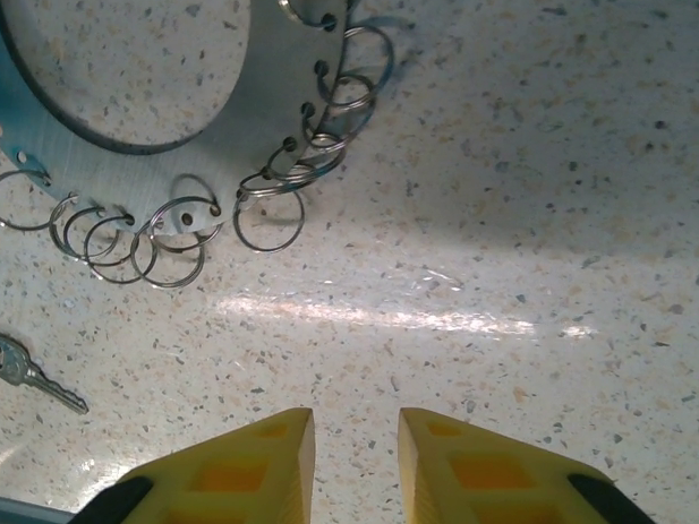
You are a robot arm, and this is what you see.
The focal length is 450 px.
Q: How far back from the lens is the keys at <31, 377>? [m]
A: 0.200
Q: Please report how much more distance separates the camera from the spot at pixel <25, 269> than from the spot at pixel <489, 36>. [m]
A: 0.069
Q: What's the camera depth reading for the spot at pixel <493, 358>? [m]
A: 0.142
Q: How far from the keys at <31, 377> is the spot at pixel <25, 269>? [m]
A: 0.055
Q: Q: distance between the spot at pixel <120, 503> and the spot at pixel <493, 358>? [m]
A: 0.114
